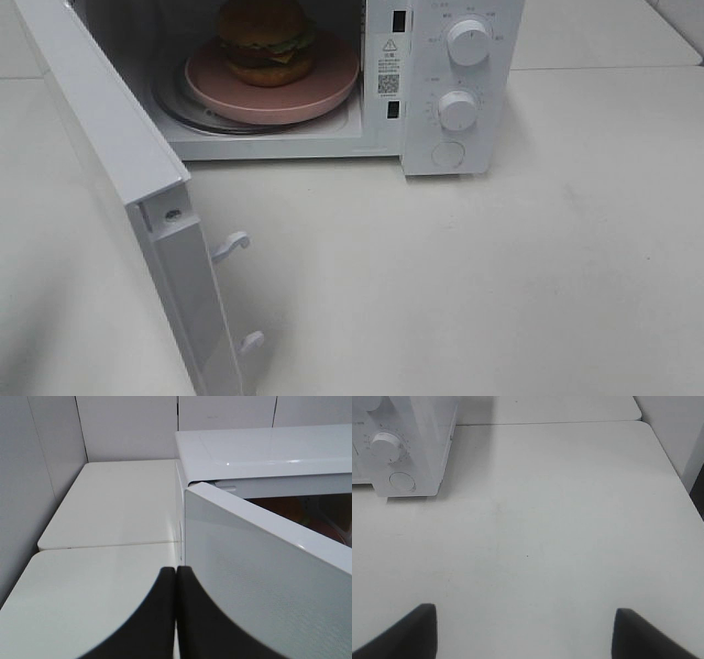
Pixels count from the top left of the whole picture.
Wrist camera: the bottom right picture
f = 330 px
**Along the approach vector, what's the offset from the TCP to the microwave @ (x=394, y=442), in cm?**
34.9 centimeters.

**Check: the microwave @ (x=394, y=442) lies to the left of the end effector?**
Yes.

